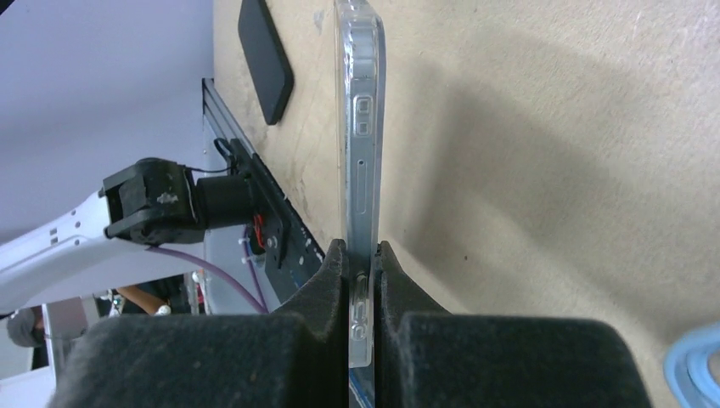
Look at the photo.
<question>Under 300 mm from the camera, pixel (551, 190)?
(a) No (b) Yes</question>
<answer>b</answer>
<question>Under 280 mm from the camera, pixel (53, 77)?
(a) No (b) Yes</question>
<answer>a</answer>
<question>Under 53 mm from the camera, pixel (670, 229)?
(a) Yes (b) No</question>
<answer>b</answer>
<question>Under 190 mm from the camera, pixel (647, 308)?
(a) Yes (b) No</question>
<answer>a</answer>
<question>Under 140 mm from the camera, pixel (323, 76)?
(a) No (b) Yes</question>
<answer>a</answer>
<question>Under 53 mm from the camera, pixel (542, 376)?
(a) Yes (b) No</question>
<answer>a</answer>
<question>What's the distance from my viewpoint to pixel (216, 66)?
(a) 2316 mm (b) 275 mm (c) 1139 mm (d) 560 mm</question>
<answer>d</answer>
